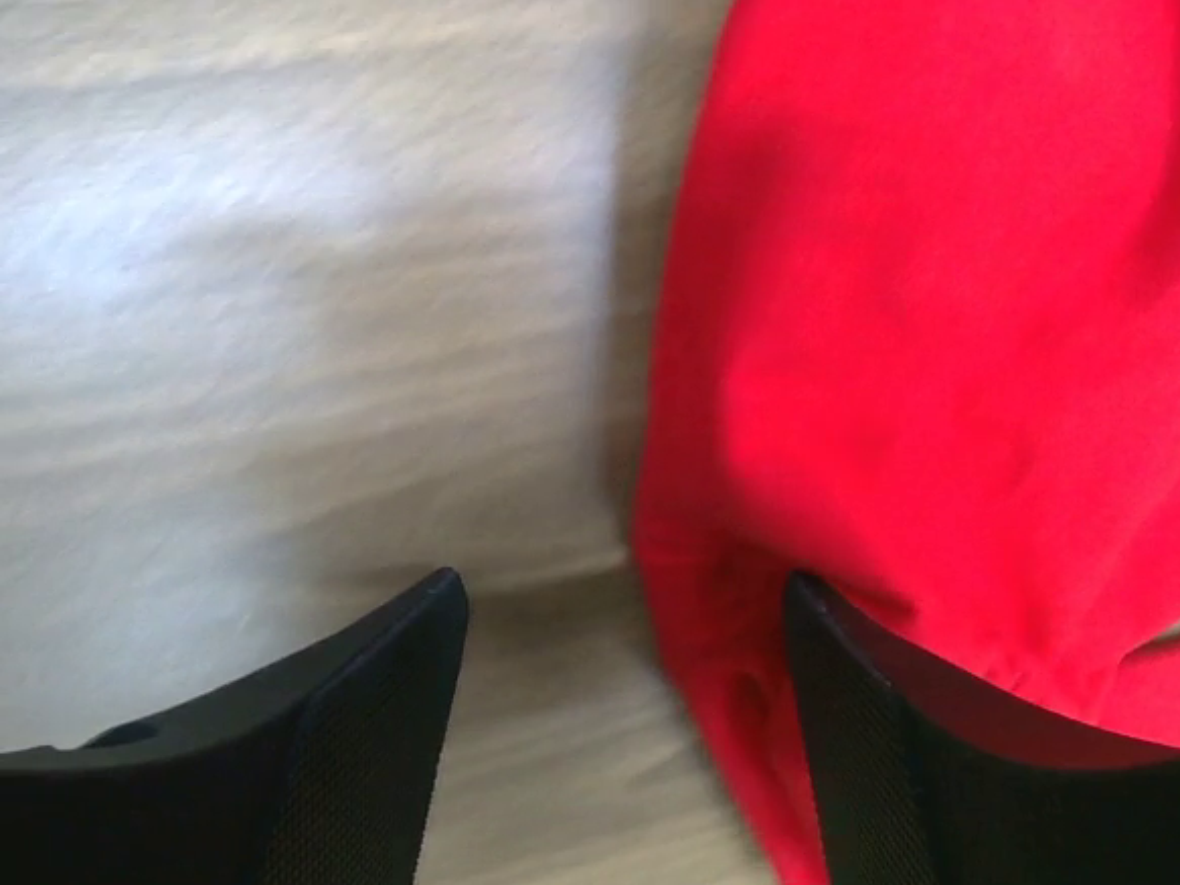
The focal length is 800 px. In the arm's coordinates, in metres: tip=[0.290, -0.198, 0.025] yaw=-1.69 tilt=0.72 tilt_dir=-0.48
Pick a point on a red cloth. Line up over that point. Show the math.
Red cloth: at (974, 367)
Going straight down, the gripper lands at: (603, 567)
Error right in the picture ≈ 0.065 m
Error up in the picture ≈ 0.040 m
Picture right, in the arm's axes = (cos(yaw), sin(yaw)) = (cos(-1.69), sin(-1.69)) = (-0.119, -0.993)
Picture up, in the arm's axes = (-sin(yaw), cos(yaw)) = (0.993, -0.119)
Move = error right × picture right + error up × picture up = 0.065 × (-0.119, -0.993) + 0.040 × (0.993, -0.119) = (0.032, -0.069) m
Target = tip + move = (0.290, -0.198) + (0.032, -0.069) = (0.322, -0.267) m
Length of the move = √(0.032² + (-0.069)²) = 0.076 m
Already lined up (within 0.02 m)? 0.076 ≥ 0.02, so no
